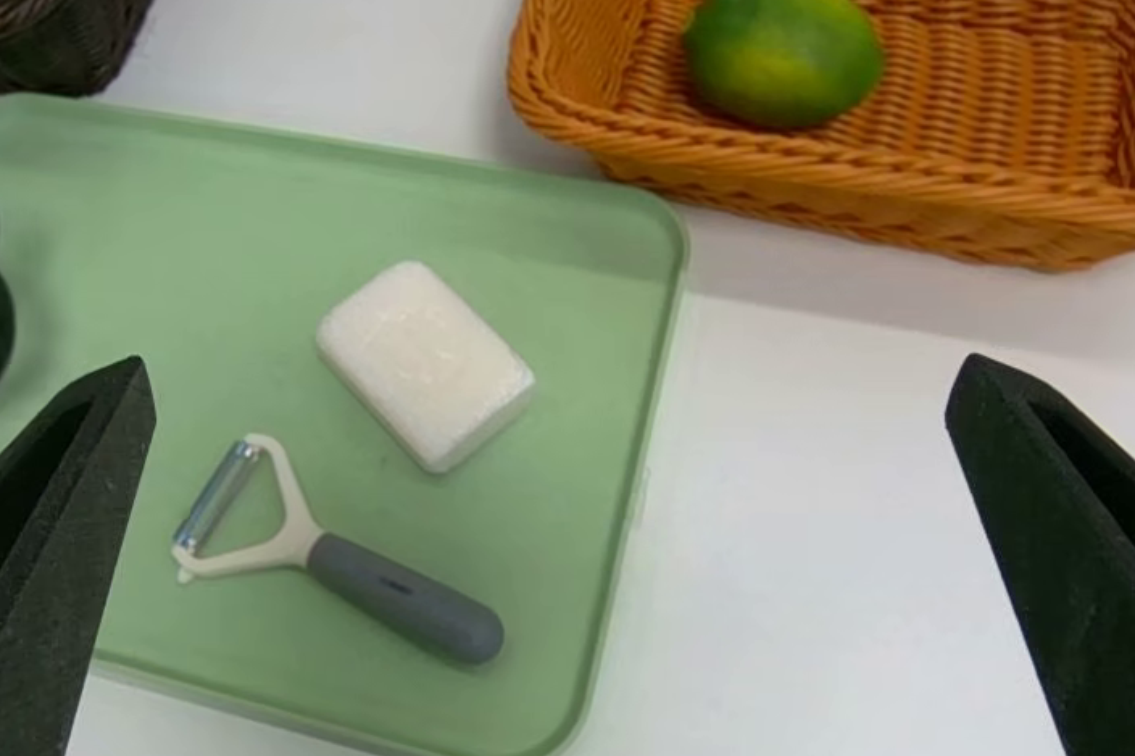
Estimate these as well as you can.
More than 80 millimeters wide: is that true of the white soap-like block? Return a boolean. -> False
Measure the white soap-like block for me, longest side. Give it in mm. Number only. -> 89
The green fruit seen at (781, 39) from the peeler seen at (423, 608), distance? Give it in mm. Number only. -> 276
I want the one farther from the camera, the green tray or the white soap-like block. -> green tray
